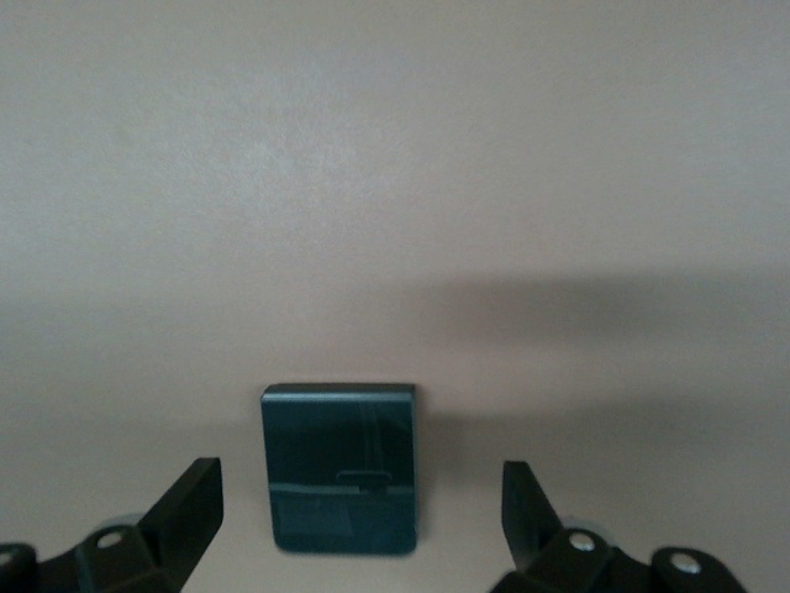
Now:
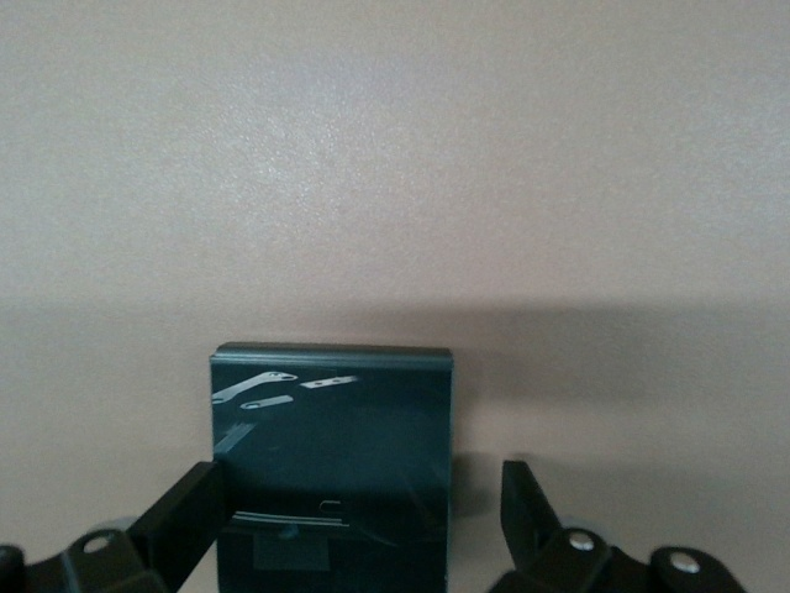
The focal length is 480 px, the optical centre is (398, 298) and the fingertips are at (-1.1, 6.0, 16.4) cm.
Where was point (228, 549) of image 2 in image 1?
[273, 509]
